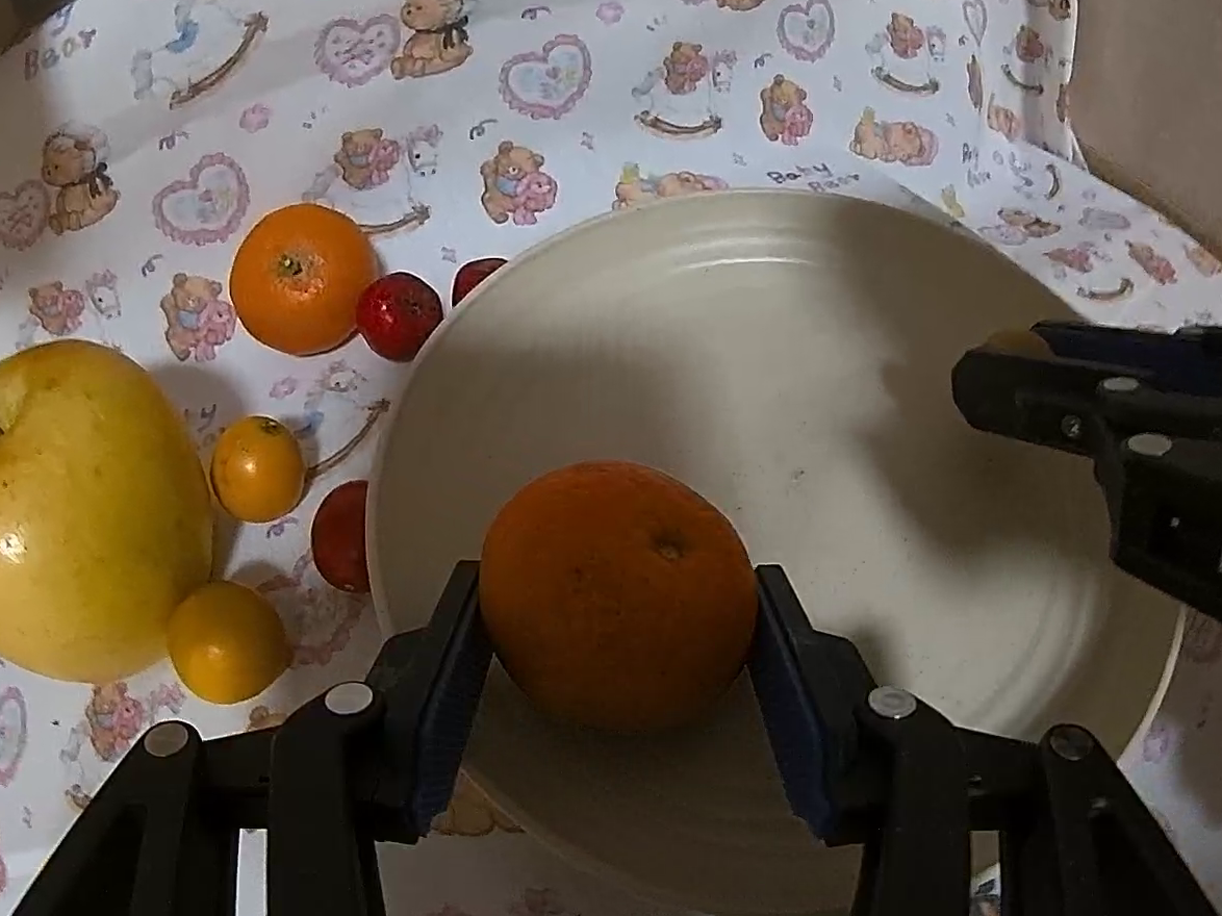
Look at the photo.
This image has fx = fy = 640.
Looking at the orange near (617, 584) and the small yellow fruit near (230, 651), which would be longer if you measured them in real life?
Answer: the orange
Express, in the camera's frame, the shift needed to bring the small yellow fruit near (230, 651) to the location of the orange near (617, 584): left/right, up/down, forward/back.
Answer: 8.4 cm to the right; 2.6 cm up; 2.0 cm back
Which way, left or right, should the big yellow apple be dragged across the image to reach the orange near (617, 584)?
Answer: right
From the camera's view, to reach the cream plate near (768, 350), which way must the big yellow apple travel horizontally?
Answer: right
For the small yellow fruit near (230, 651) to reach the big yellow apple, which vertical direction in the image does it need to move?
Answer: up
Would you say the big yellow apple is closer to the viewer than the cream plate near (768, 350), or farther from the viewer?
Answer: closer
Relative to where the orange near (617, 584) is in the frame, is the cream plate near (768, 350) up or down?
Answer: up
